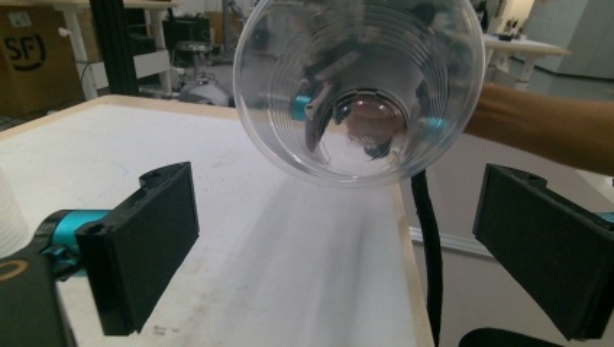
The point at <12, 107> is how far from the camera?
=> 80.9 in
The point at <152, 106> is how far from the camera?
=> 22.6 in
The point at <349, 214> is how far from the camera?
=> 12.8 in
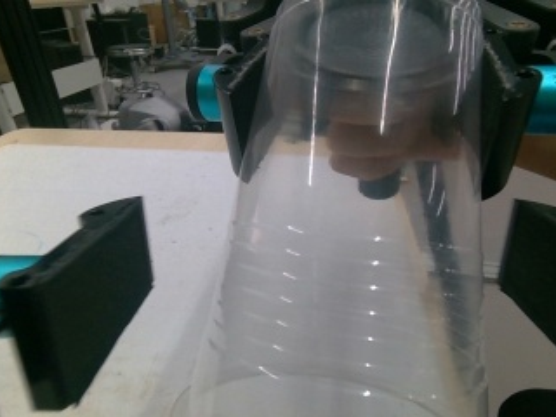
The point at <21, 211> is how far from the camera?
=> 14.6 in
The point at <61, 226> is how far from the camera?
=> 13.6 in
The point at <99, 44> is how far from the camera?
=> 110.6 in
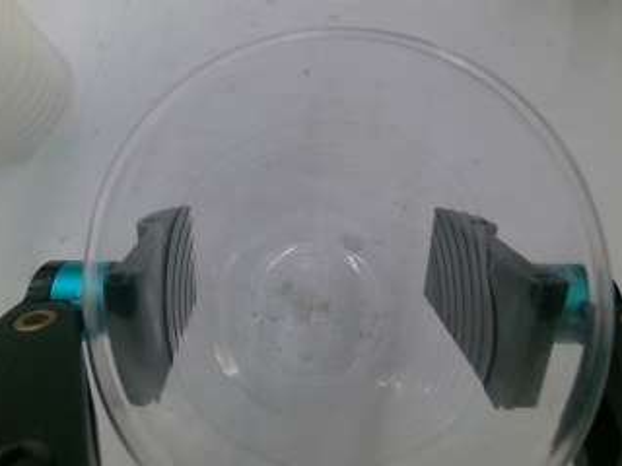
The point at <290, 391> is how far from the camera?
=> 5.9 in
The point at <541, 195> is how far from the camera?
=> 6.8 in
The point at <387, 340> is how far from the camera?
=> 6.2 in
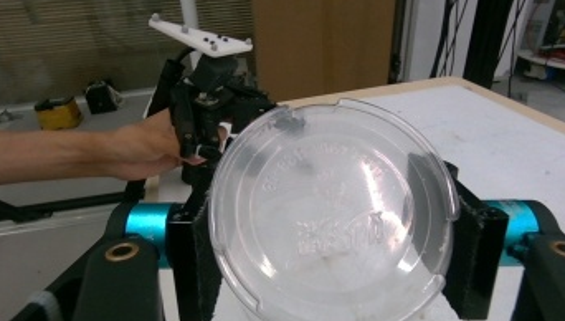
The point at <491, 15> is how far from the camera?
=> 49.9 in
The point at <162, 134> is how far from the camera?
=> 13.6 in
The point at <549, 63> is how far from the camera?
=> 95.1 in
